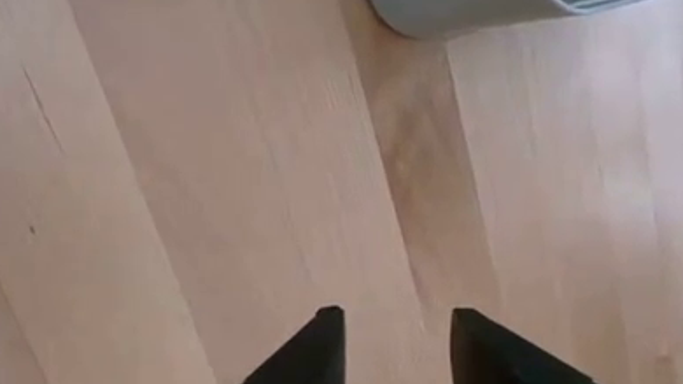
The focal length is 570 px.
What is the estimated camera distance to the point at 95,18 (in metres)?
0.182

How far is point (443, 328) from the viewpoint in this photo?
0.264m

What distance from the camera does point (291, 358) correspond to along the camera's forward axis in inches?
3.02

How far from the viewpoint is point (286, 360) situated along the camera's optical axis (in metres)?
0.076

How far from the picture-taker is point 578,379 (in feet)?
0.235

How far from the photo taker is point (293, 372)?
73mm

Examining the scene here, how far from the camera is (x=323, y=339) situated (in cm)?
8.5

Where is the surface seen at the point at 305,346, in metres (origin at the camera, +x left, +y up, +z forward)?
(0.005, -0.022, 0.081)

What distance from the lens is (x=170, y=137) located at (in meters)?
0.193

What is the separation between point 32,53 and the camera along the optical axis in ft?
0.576
